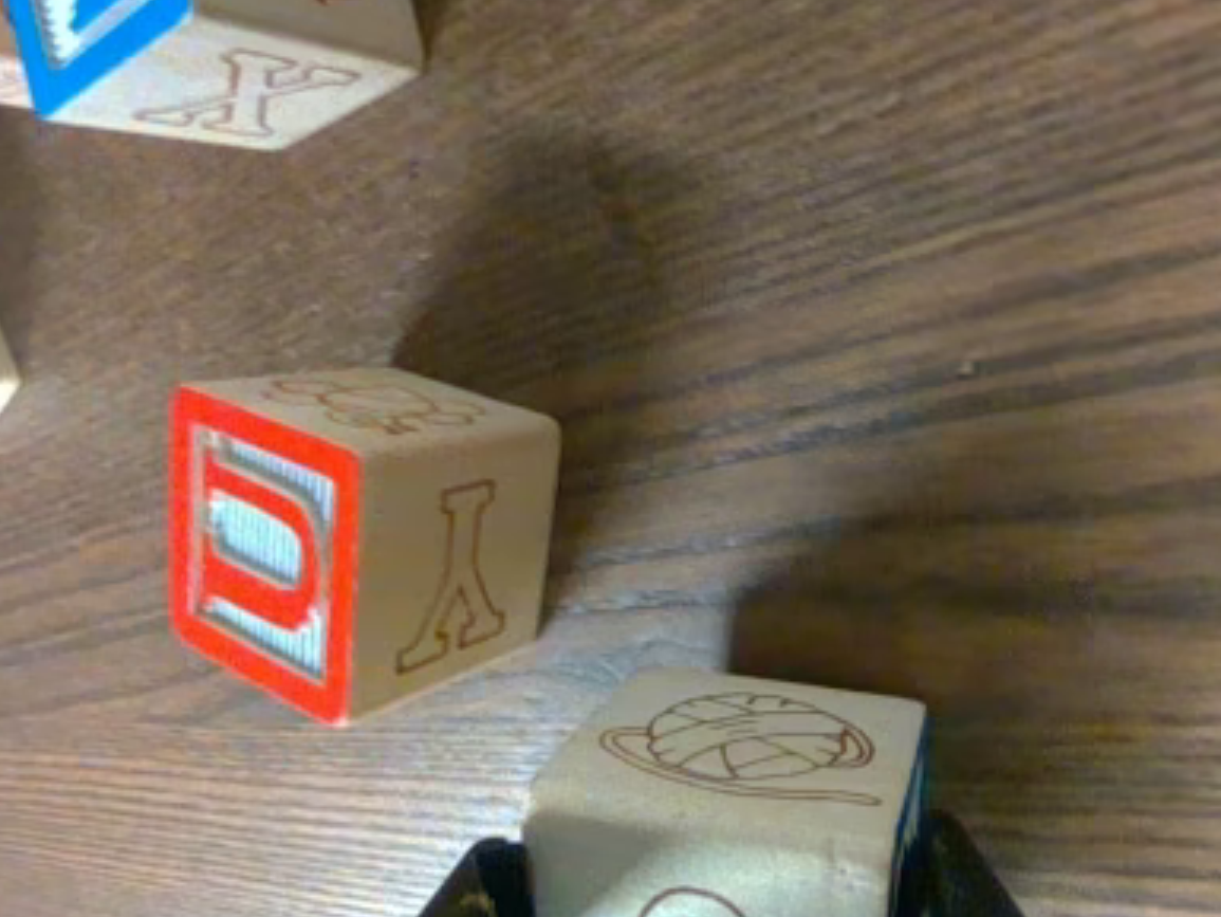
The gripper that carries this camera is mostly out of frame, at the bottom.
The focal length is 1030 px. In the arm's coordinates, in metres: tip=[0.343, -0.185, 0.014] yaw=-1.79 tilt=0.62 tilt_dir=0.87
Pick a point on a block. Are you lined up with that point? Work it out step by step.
Block: pixel (359, 477)
Going straight down, the gripper lands at: (680, 894)
Offset right in the picture ≈ -0.029 m
Offset up in the picture ≈ 0.038 m
Picture right, in the arm's axes = (cos(yaw), sin(yaw)) = (cos(-1.79), sin(-1.79)) = (-0.217, -0.976)
Picture up, in the arm's axes = (-sin(yaw), cos(yaw)) = (0.976, -0.217)
Move = offset right × picture right + offset up × picture up = -0.029 × (-0.217, -0.976) + 0.038 × (0.976, -0.217) = (0.043, 0.020) m
New position = tip + move = (0.343, -0.185) + (0.043, 0.020) = (0.386, -0.165) m
Distance to move = √(0.043² + 0.020²) = 0.047 m
Lined up (within 0.02 m)? 0.047 ≥ 0.02, so no
